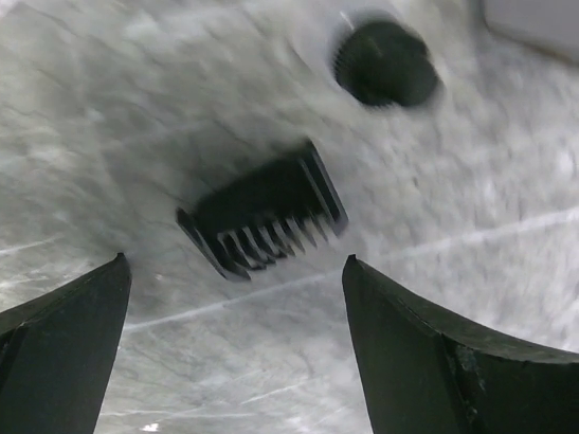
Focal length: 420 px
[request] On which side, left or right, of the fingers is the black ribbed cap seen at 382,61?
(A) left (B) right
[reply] B
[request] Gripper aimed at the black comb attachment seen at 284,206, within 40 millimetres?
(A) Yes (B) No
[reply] A
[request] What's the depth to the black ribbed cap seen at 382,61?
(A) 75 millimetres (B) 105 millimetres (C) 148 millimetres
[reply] A
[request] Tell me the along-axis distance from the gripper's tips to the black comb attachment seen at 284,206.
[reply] 9 millimetres
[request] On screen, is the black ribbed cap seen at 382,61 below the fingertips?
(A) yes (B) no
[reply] B
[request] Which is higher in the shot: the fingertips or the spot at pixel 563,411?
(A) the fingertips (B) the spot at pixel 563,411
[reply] A
